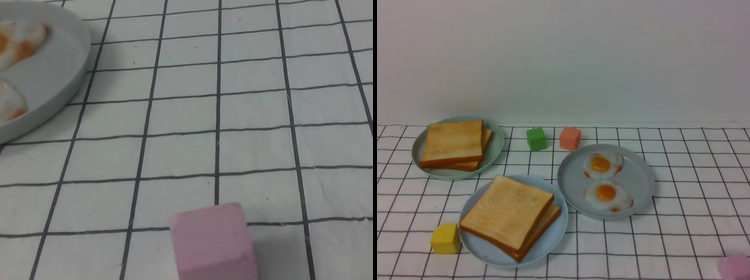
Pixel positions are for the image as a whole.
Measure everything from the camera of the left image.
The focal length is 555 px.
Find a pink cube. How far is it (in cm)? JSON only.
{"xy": [215, 256], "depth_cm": 24.3}
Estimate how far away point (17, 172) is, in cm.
35.2
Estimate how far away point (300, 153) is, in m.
0.336
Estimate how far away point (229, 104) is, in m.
0.379
